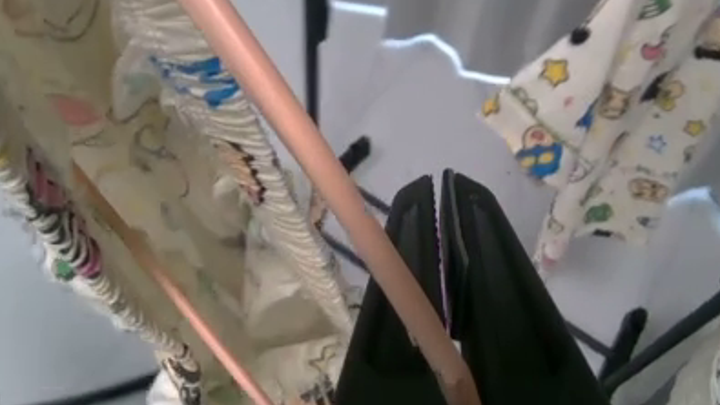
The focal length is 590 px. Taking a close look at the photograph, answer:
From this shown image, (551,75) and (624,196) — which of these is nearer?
(551,75)

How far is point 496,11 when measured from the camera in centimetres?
144.7

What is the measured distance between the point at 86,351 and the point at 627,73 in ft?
3.369

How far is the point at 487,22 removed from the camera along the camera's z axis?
4.883 ft

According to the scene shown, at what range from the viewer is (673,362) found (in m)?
0.954

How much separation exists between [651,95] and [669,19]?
0.480ft

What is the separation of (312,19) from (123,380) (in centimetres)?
72.6

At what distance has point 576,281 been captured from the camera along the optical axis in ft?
4.203

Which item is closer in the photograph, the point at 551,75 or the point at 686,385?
the point at 551,75

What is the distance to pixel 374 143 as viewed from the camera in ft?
4.808

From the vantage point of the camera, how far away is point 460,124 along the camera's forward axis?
1518 mm

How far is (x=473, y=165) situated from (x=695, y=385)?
2.591ft

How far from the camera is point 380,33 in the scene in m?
1.686

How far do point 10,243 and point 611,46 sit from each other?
120.1 cm

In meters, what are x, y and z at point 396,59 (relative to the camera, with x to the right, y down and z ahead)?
(0.103, -0.396, 1.637)

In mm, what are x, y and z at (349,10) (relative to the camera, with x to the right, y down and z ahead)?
(-30, -560, 1728)

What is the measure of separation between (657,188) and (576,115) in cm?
27.7

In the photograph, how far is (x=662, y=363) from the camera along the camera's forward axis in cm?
98.3

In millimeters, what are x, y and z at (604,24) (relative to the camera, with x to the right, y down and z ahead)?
(221, -161, 522)

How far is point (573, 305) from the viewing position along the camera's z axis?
1.241m
